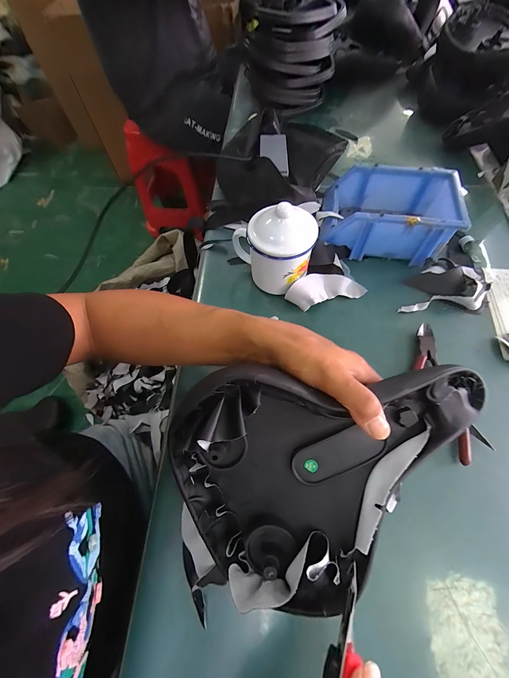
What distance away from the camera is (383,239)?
1.260 feet

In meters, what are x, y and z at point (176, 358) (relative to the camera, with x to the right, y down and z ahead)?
(-0.077, 0.020, 0.270)

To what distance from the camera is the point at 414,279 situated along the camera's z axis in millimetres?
395

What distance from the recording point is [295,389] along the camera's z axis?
19.1 centimetres

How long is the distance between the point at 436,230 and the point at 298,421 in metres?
0.32

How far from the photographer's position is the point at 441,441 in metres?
0.20

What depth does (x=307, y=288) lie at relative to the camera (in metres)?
0.36

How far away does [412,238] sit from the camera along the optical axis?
37.4 centimetres

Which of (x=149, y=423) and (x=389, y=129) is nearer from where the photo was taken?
(x=149, y=423)

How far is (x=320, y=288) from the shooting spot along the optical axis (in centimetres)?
38.0

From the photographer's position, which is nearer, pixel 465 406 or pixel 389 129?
pixel 465 406

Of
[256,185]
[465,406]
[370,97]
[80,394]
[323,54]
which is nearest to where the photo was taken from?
[465,406]

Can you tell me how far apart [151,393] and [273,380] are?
64.2 cm

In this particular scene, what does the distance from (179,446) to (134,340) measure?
11.0 cm

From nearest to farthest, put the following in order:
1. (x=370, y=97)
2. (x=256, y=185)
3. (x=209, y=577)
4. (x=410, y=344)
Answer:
(x=209, y=577)
(x=410, y=344)
(x=256, y=185)
(x=370, y=97)

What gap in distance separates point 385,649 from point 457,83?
0.96m

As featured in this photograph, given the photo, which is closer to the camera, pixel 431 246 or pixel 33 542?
pixel 33 542

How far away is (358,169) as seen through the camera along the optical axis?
413 mm

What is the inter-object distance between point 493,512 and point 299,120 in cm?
78.9

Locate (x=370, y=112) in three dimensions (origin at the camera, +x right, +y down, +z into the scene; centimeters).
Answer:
(28.9, -56.6, 68.0)

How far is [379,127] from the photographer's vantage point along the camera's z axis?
2.253 feet

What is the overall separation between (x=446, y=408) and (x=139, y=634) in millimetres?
319

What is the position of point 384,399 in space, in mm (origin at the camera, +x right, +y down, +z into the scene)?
(95, 44, 200)
